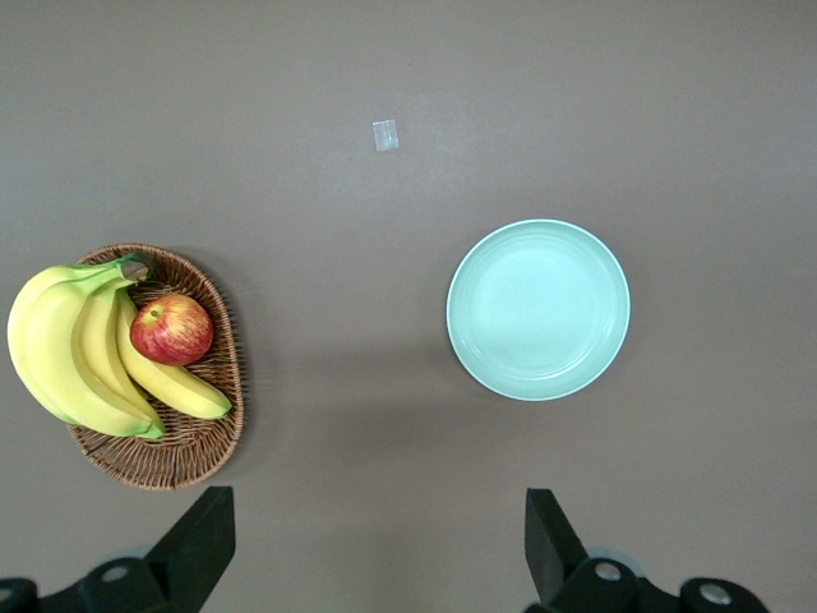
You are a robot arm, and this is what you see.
<question>Is the pale mint-green plate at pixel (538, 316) inside 80 centimeters of the manipulator's finger tips?</question>
<answer>yep</answer>
<question>Up or down, in the image from the gripper's camera, to point the fingers at the small pale scrap?</question>
<answer>up</answer>
<question>How far ahead of your fingertips is the small pale scrap, counting only the way the gripper faces in cm?</question>
<answer>38.7</answer>
